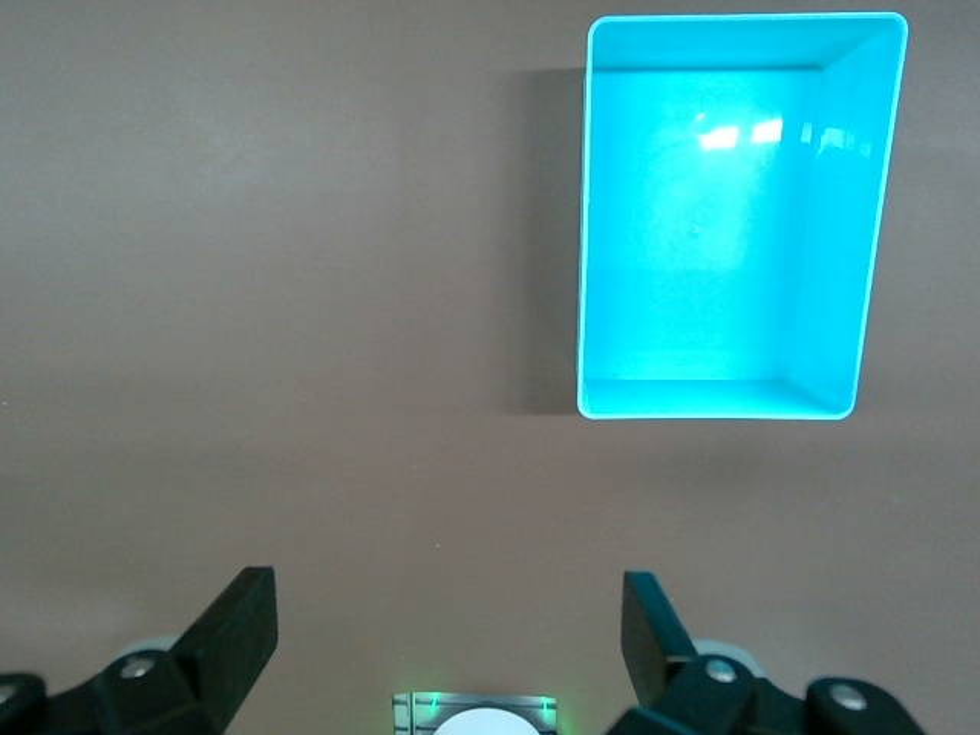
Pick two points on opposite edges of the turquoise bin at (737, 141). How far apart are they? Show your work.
Real size ≈ 25.1 cm
Opposite edges: (581, 210), (880, 218)
Size in pixels = sqrt((880 - 581)^2 + (218 - 210)^2) = 299 px
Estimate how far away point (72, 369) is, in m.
0.627
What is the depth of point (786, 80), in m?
0.545
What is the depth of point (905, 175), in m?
0.561
